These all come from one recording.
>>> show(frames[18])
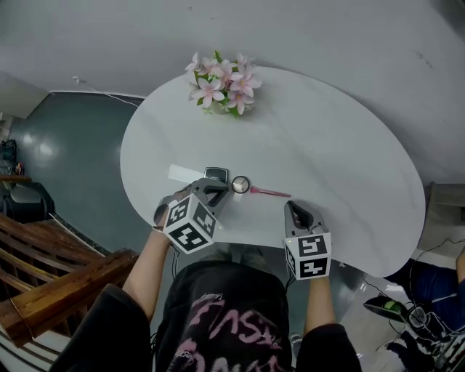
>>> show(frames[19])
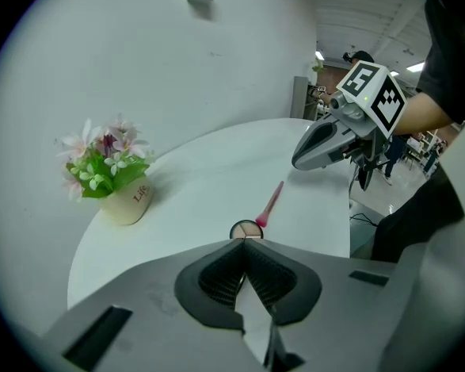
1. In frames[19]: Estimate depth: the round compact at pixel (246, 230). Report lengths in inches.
6.7
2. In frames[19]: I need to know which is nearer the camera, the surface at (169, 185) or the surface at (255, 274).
surface at (255, 274)
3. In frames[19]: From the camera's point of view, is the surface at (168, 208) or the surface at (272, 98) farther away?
surface at (272, 98)
